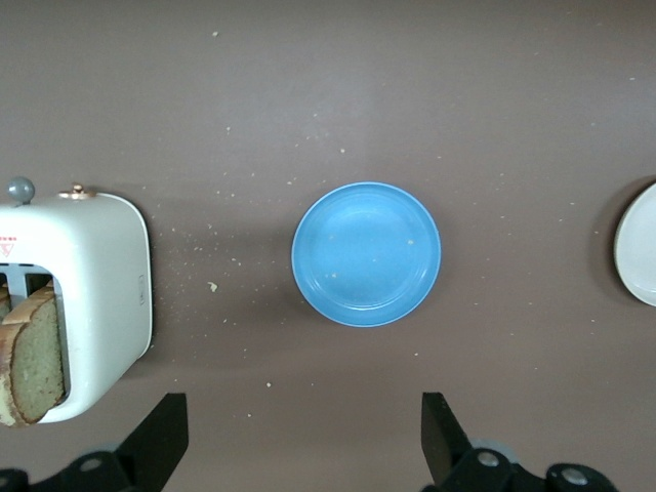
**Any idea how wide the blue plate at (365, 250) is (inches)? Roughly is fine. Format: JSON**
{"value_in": 8}

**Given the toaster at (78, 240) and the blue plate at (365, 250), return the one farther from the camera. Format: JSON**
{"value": "blue plate"}

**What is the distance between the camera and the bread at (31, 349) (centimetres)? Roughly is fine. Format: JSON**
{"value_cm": 34}

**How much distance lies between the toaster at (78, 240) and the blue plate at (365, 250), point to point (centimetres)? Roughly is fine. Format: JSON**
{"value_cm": 33}

